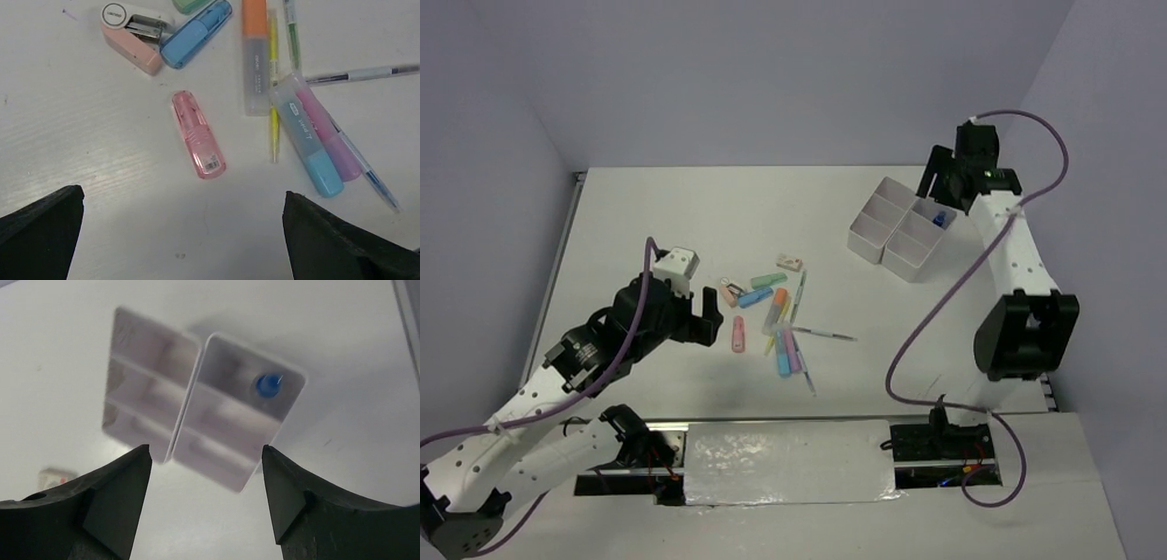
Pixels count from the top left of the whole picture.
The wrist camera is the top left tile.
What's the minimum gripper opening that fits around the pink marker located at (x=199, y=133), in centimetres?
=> 2.7 centimetres
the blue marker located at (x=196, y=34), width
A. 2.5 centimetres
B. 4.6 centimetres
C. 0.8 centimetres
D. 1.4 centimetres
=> A
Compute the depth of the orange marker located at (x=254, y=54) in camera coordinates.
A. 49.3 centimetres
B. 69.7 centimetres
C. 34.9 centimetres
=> C
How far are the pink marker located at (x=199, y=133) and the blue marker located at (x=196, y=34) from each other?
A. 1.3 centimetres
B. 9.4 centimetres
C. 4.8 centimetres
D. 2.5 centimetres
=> B
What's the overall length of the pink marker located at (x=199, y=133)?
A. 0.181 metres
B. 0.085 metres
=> B
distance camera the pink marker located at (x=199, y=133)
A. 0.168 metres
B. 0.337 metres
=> B
